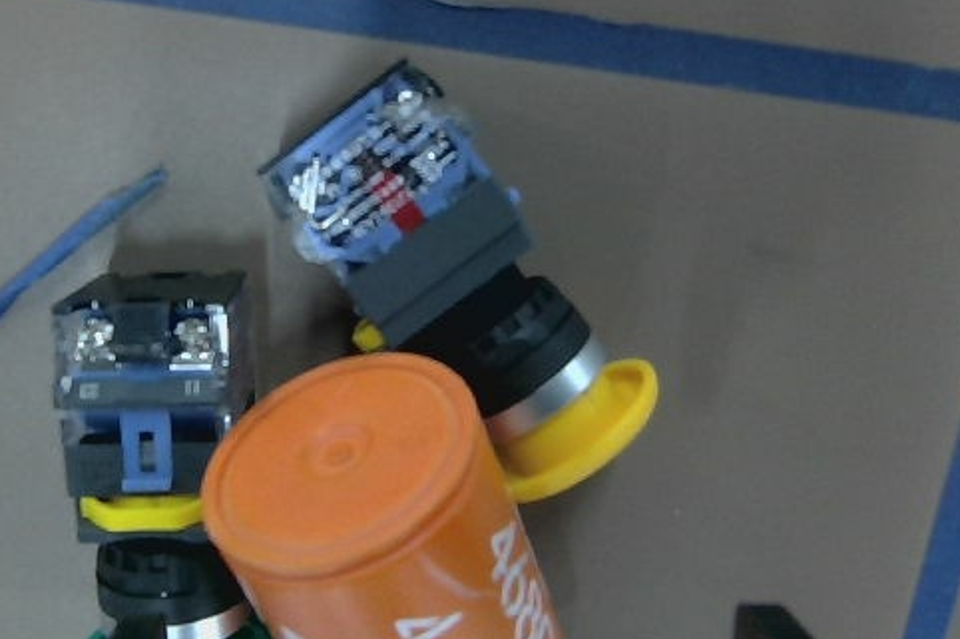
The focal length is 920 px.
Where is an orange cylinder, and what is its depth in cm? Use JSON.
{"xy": [363, 520], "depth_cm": 12.8}
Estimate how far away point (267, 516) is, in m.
0.135
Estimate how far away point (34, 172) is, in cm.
18.2
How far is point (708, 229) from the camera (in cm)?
18.8
